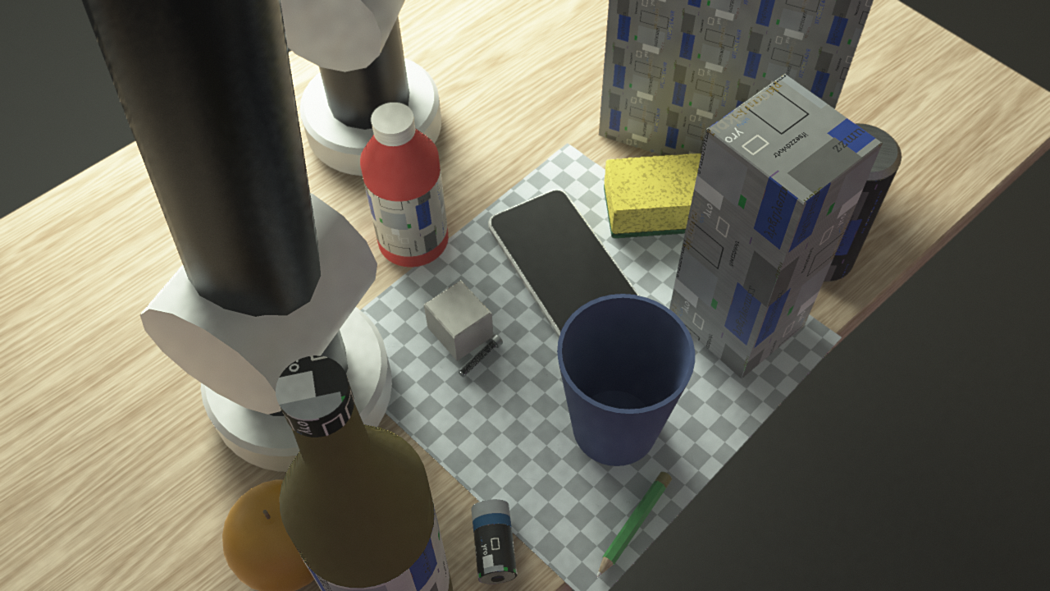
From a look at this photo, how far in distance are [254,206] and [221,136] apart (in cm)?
5.8

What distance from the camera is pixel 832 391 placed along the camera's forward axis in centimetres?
153.4

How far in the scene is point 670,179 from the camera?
816 millimetres

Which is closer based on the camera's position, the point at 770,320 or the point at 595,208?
the point at 770,320

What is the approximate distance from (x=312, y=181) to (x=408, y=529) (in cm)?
44.3

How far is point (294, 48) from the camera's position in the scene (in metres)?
0.77

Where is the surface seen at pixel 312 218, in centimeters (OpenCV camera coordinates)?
(-12.0, -4.3, 56.7)

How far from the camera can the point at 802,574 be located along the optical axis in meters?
1.38

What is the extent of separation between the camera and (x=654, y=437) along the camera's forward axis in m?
0.69

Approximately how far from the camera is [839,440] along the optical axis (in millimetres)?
1490

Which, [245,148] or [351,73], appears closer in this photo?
[245,148]

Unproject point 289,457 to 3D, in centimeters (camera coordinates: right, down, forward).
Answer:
(-16.3, 11.2, 69.4)

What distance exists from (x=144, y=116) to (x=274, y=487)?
0.948 ft

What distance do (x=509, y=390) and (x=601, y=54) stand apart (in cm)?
36.6

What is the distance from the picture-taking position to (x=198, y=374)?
65.2 cm

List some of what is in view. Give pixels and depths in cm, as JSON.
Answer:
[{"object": "phone", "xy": [557, 255], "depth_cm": 81.0}, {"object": "bolt", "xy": [481, 355], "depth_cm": 76.2}]

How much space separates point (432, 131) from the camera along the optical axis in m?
0.87

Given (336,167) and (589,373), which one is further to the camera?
(336,167)
